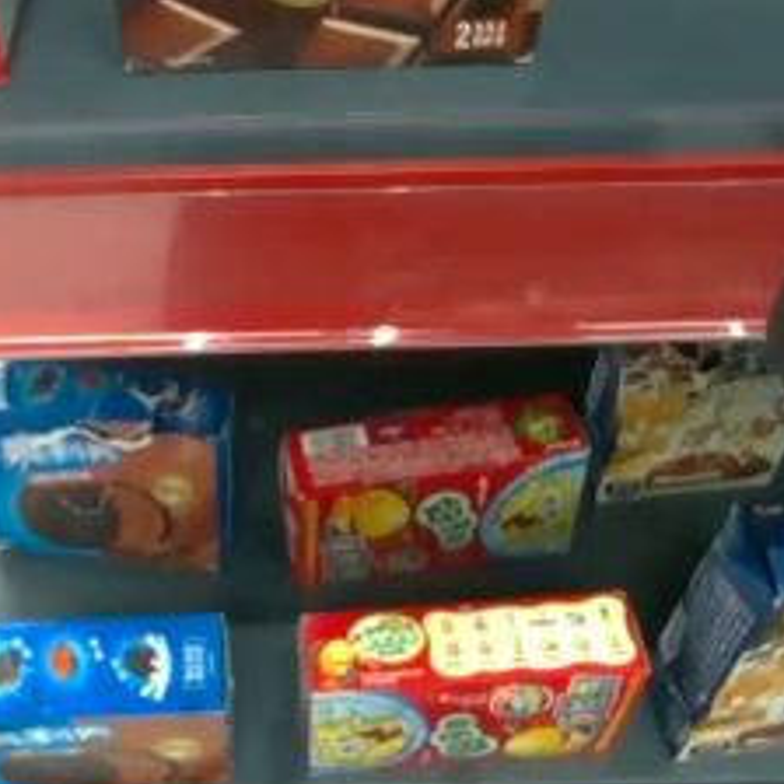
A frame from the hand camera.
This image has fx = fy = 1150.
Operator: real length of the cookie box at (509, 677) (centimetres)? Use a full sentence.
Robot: End to end, the cookie box at (509, 677) spans about 14.7 centimetres.
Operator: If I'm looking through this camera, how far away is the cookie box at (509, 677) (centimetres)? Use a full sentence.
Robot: The cookie box at (509, 677) sits 49.2 centimetres from the camera.
